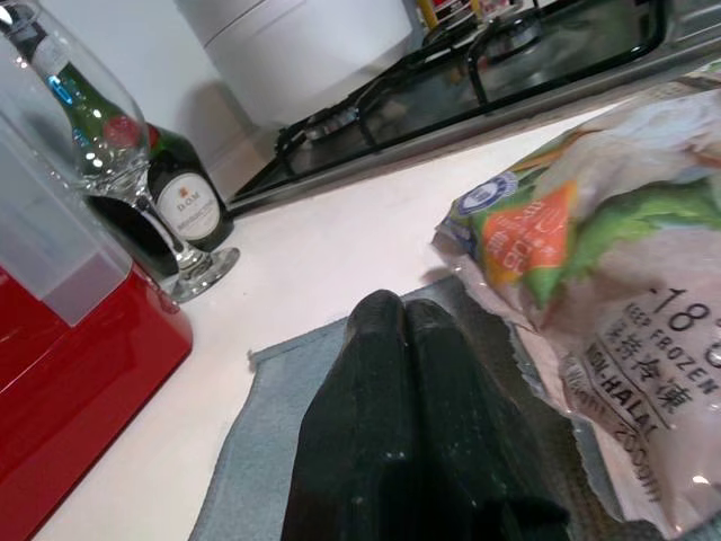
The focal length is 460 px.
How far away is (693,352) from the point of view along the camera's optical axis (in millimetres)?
83

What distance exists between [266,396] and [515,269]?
0.12m

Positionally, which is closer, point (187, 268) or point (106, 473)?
point (106, 473)

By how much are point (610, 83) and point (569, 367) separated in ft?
0.71

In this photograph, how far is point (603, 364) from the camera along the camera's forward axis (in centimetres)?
9.7

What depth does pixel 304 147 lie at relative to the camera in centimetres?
49.8

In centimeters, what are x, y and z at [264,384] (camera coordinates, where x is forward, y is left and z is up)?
(19.9, 4.4, -4.9)

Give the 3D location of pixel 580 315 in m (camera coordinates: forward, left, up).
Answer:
(0.108, -0.052, -0.010)

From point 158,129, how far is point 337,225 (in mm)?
210

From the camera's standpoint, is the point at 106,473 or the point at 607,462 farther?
the point at 106,473

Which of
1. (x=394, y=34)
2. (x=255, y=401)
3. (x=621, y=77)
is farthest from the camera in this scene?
(x=394, y=34)

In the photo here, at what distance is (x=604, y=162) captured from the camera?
0.14 m

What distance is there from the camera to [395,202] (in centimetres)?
29.5

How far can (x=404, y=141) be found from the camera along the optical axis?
1.126ft

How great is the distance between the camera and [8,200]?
20.7 centimetres

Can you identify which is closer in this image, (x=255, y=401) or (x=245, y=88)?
(x=255, y=401)

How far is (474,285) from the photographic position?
0.14 meters

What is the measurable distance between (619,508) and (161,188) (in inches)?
14.91

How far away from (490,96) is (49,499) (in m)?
0.36

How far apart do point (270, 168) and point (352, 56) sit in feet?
0.54

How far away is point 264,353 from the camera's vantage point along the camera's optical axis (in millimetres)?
221

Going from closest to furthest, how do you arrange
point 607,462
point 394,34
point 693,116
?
point 607,462 → point 693,116 → point 394,34

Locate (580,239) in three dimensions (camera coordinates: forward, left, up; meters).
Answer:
(0.120, -0.057, 0.009)
